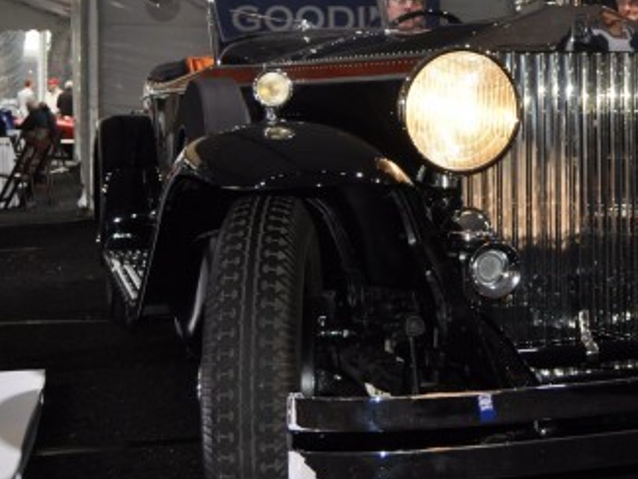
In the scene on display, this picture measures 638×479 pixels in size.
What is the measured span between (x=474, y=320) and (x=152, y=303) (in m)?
0.99

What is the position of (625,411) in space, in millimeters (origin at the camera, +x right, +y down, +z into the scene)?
(532, 299, 1720)

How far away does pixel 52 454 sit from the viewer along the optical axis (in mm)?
2995

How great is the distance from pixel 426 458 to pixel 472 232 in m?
0.55

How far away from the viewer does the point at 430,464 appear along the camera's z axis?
5.57 feet

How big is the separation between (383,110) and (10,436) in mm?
1219

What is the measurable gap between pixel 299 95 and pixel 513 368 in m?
1.00

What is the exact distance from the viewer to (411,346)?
215 cm

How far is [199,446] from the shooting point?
303 centimetres

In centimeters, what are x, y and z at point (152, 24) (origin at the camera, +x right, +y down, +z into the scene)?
(-150, -196, 924)

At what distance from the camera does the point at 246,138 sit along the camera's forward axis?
212cm

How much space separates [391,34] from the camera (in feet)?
9.28

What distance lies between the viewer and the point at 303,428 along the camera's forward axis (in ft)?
5.64

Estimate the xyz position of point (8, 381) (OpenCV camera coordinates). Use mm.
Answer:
(-877, 399, 3080)

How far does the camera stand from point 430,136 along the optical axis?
2.07 m

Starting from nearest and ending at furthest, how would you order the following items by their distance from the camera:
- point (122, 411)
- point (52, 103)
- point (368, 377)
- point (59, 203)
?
point (368, 377) → point (122, 411) → point (59, 203) → point (52, 103)

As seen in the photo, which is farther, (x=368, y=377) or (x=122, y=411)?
(x=122, y=411)

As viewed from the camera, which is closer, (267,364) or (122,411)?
(267,364)

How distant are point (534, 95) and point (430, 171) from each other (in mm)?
296

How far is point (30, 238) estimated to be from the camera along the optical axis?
8.04 meters

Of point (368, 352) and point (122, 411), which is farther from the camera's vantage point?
point (122, 411)

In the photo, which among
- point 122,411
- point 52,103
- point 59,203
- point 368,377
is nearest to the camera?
point 368,377

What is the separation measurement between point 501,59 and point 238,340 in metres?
0.82
